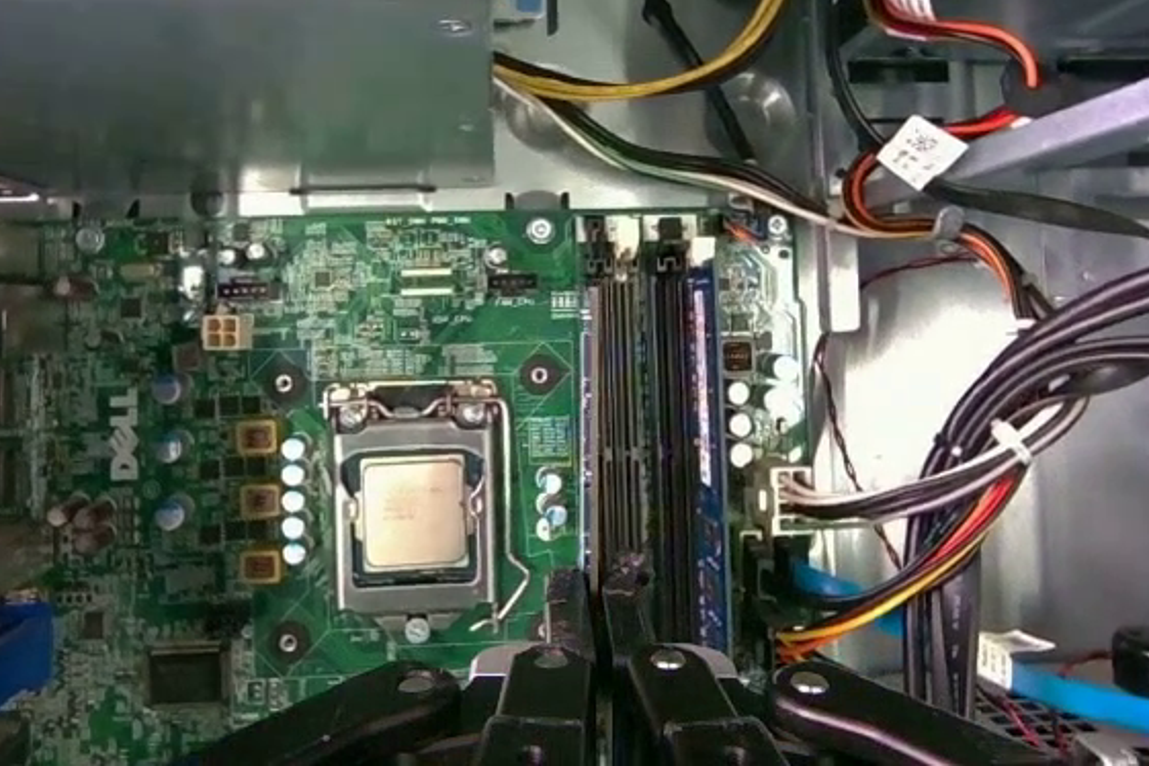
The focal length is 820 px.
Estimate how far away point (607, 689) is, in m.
0.11
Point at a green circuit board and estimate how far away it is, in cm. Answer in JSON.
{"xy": [345, 295], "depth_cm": 24.1}
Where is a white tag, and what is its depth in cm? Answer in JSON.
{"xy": [922, 150], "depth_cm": 17.8}
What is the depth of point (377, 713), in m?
0.09
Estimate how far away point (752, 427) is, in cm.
23.9
